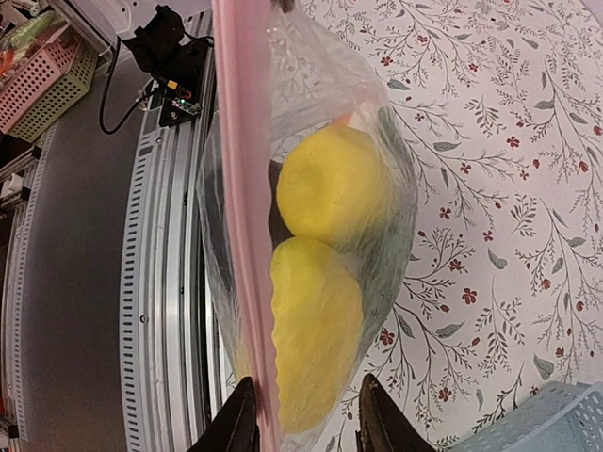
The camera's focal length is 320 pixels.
Between the point at (156, 153) and the point at (136, 285), the greater distance from the camera belongs to the point at (156, 153).
Between the point at (552, 328) and the point at (187, 138), the greater distance from the camera belongs to the point at (187, 138).
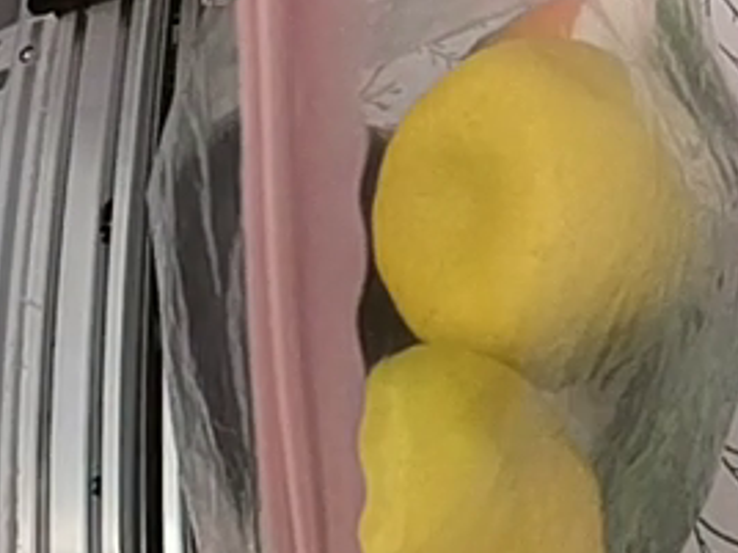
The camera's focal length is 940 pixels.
Between the point at (318, 367) and the point at (75, 526), the greater distance from the camera belongs to the point at (75, 526).
Between the point at (48, 405) and the point at (345, 438), the greater distance from the camera belongs to the point at (48, 405).
